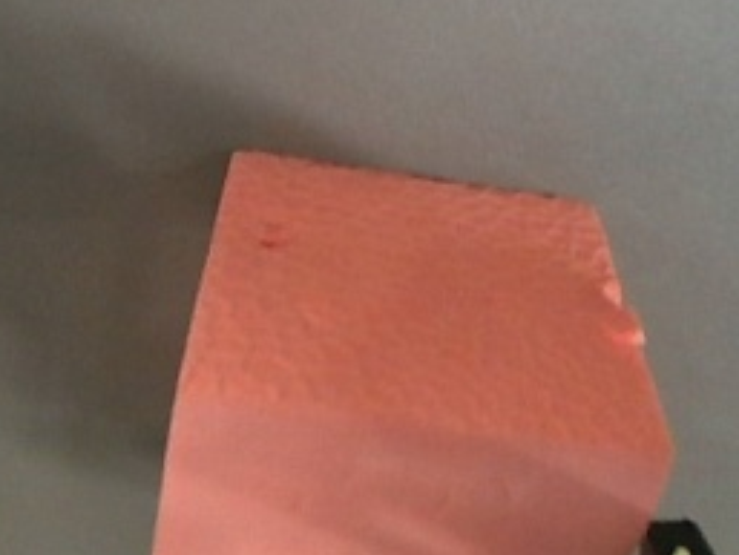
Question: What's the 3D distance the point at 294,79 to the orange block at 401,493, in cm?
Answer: 6.6 cm.

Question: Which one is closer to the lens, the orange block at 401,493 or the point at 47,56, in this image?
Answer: The orange block at 401,493.

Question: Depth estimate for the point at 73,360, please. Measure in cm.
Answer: 19.6 cm.

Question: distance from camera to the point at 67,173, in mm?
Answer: 176 mm.

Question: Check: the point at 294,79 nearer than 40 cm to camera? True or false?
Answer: True.

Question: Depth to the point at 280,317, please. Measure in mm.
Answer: 142 mm.

